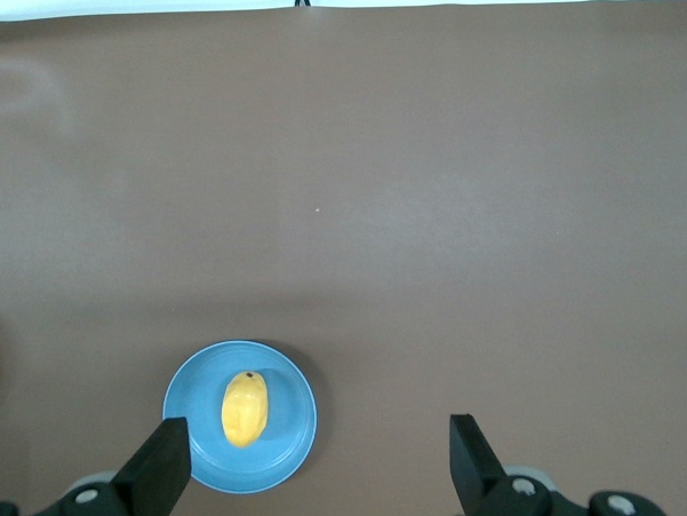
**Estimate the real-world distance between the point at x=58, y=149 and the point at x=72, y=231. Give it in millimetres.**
112

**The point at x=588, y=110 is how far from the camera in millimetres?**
568

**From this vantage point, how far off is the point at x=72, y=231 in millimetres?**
593

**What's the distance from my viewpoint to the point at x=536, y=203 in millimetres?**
571

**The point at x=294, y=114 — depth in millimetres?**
582

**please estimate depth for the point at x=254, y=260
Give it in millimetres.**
585

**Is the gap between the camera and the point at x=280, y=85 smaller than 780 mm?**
yes

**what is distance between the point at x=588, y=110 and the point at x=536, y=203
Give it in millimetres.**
137

